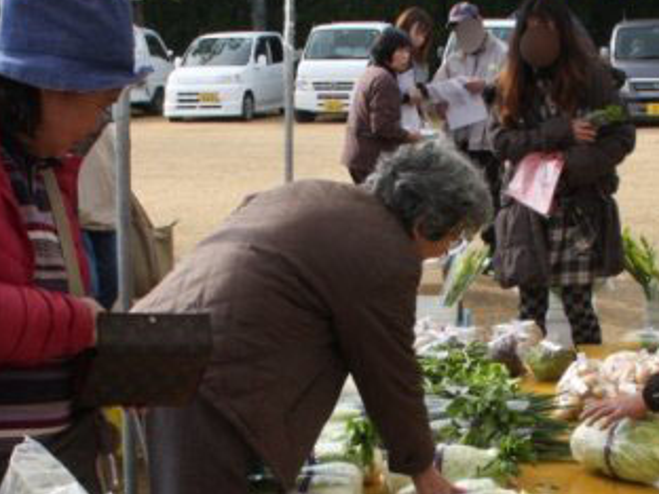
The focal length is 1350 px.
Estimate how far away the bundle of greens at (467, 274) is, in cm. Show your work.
Edges: (488, 245), (442, 304)
Actual size ≈ 34.5 cm
Apparent size = √((488 - 442)² + (304 - 245)²) = 75 px
Depth = focal length · actual size / apparent size = 1350 · 34.5 / 75 = 621.0 cm
